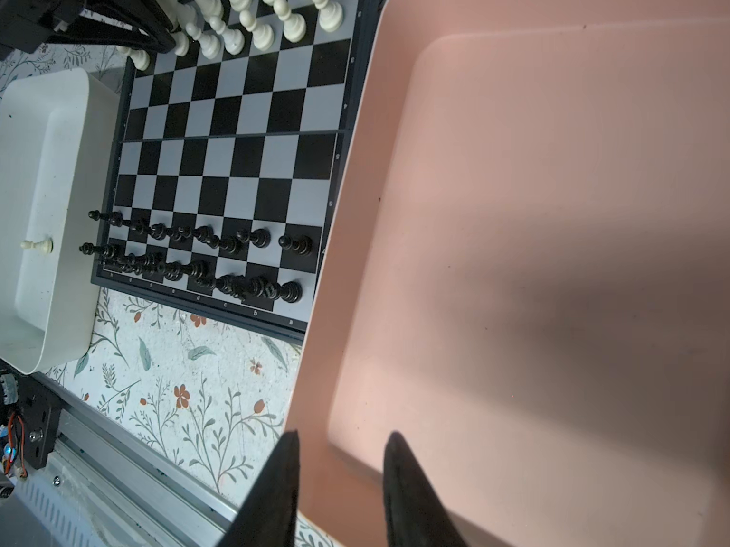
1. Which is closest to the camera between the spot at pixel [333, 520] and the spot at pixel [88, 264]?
spot at pixel [333, 520]
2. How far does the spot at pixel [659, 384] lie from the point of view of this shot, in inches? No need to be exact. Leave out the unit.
6
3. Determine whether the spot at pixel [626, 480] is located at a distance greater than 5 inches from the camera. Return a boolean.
True
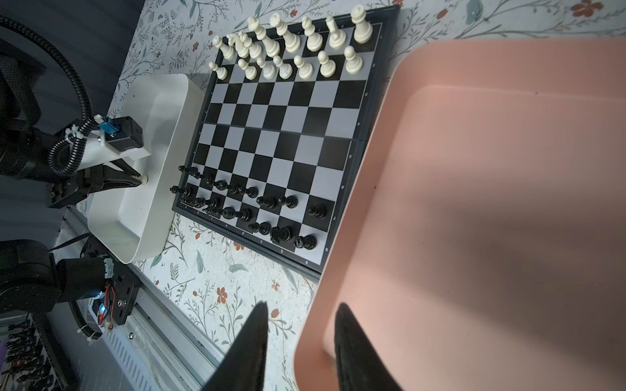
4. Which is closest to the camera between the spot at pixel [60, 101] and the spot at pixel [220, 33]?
spot at pixel [220, 33]
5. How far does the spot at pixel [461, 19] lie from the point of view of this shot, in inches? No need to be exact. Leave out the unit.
8
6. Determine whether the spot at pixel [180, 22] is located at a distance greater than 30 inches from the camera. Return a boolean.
False
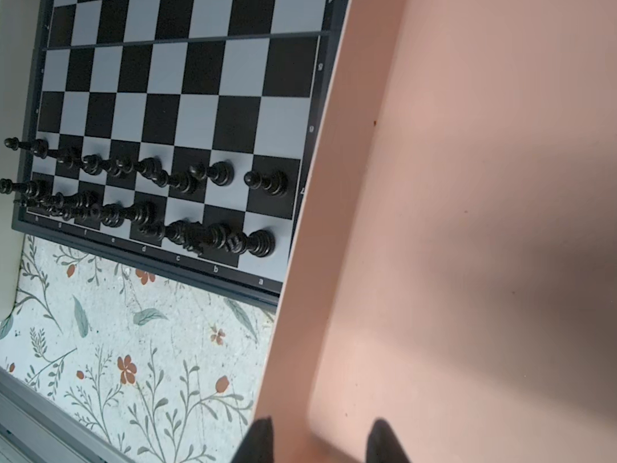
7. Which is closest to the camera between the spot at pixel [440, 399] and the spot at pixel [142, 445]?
spot at pixel [440, 399]
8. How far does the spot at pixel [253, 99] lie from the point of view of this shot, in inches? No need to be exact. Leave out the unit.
8
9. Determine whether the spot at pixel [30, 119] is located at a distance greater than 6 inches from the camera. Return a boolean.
True
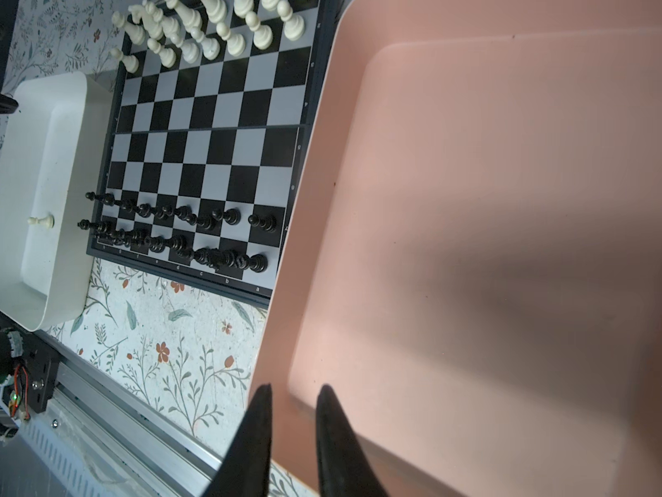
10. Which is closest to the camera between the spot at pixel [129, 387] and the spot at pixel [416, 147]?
spot at pixel [416, 147]
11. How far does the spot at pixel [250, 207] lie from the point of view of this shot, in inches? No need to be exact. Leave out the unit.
8
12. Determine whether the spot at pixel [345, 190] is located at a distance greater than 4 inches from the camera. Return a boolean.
True
